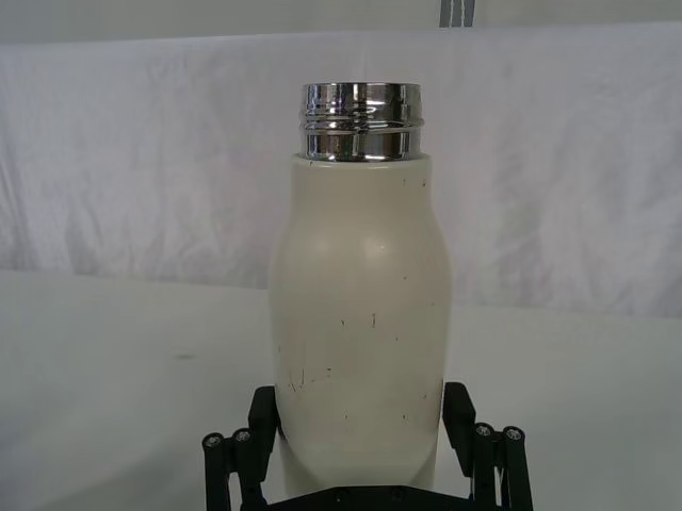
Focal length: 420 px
- Out of the surface at (451, 378) and the surface at (88, 427), which one is the farther away?
- the surface at (451, 378)
- Out of the surface at (308, 336) and the surface at (367, 35), which one is the farther away?
- the surface at (367, 35)
- Out of the surface at (130, 482) and the surface at (515, 373), which one is the farther away?
- the surface at (515, 373)
- please estimate depth for the surface at (31, 408)
Roughly is fine.
- 34 cm
- Find the distance between the surface at (451, 378) and the surface at (515, 373). Roughly is fine.
- 6 cm
- How far are the surface at (367, 35) and the surface at (308, 336) from each other? Roughly is fine.
- 46 cm
- How far from the surface at (31, 408) is the surface at (130, 482)? Roughly is fine.
- 14 cm
